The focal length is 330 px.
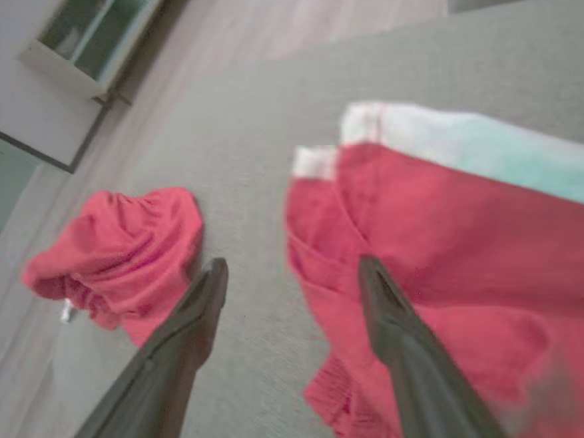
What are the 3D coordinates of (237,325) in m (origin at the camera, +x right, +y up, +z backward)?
(-0.038, -0.075, -0.224)

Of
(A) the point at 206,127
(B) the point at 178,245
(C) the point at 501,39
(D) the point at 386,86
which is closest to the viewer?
(C) the point at 501,39

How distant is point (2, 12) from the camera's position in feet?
5.27

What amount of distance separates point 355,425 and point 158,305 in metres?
0.20

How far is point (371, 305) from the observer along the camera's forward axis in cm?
8.9

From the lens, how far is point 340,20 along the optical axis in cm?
98.8

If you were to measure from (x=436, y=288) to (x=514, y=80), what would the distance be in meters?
0.14

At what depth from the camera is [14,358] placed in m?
1.39

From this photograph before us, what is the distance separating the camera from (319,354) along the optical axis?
178 millimetres

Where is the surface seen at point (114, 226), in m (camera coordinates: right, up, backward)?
(-0.181, -0.008, -0.331)

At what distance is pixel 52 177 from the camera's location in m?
2.24

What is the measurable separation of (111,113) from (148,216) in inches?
78.32

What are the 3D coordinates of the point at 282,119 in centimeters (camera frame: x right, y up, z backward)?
(-0.9, 9.0, -30.4)

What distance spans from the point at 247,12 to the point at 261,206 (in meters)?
1.44

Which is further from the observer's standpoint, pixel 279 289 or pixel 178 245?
pixel 178 245

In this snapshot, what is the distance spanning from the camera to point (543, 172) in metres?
0.13

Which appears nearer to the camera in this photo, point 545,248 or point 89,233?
point 545,248

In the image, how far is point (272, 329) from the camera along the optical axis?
20.4cm

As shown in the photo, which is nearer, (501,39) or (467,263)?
(467,263)

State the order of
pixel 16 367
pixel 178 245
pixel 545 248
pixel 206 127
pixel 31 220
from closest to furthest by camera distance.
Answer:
pixel 545 248, pixel 178 245, pixel 206 127, pixel 16 367, pixel 31 220

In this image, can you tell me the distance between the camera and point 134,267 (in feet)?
0.95

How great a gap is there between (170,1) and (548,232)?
2683 millimetres

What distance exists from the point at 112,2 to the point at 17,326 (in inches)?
67.48
